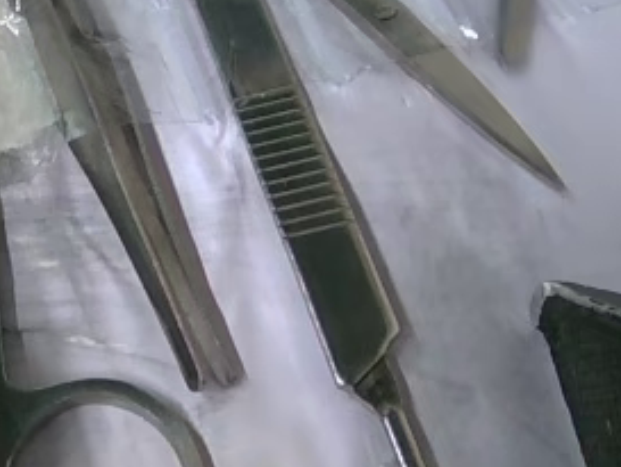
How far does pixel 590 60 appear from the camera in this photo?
0.427 ft

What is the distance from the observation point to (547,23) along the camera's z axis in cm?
13.4

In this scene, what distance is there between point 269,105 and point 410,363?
3.9 cm

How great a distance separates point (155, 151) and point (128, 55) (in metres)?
0.017

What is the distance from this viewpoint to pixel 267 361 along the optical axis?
0.336ft

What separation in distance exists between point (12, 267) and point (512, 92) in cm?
7.0

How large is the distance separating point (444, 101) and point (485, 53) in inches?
0.43

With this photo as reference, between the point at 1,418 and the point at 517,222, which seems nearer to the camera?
the point at 1,418

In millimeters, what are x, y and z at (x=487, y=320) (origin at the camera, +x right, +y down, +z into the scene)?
(20, 10, 108)

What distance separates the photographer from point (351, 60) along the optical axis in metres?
0.128

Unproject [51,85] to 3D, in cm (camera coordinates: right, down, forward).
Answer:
(-3.5, -2.0, 11.7)

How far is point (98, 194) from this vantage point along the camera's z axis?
11.0 cm

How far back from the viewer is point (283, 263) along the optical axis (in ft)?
0.357

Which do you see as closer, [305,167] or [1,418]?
[1,418]

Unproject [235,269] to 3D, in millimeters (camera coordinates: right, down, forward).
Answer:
(-9, 4, 108)

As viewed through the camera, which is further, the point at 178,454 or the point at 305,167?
the point at 305,167

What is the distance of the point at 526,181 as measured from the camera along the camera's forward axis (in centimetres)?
12.0

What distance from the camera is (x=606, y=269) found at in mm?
113

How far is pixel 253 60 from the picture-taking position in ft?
0.408

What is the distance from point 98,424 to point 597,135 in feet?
0.242
